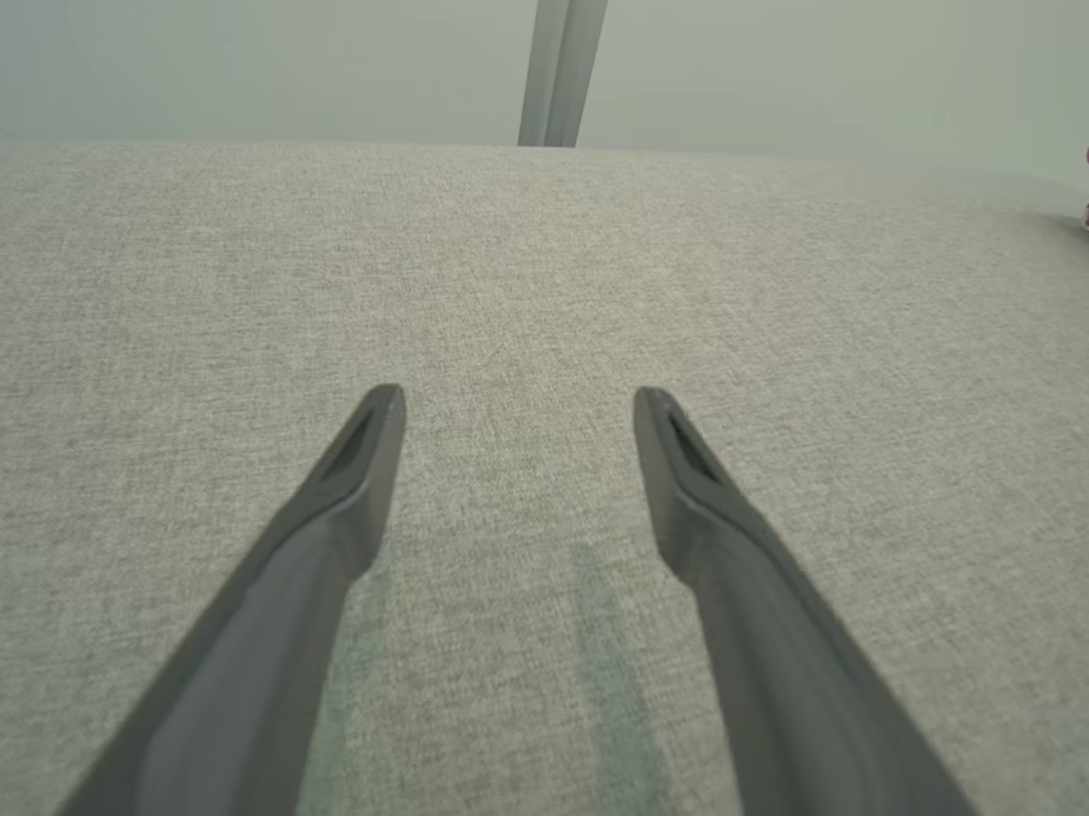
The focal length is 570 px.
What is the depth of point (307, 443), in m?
0.141
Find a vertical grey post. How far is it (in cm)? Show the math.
Pixel: (565, 51)
Opposite edges: (531, 49), (594, 62)
Size in pixels = √((594 − 531)² + (62 − 49)²) = 64 px
Actual size ≈ 6.9 cm
Depth = focal length × actual size ÷ size in pixels = 570 × 6.9 ÷ 64 = 61.5 cm
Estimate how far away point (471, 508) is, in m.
0.134
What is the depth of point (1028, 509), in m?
0.158
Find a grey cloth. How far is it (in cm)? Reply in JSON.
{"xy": [95, 322], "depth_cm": 16.3}
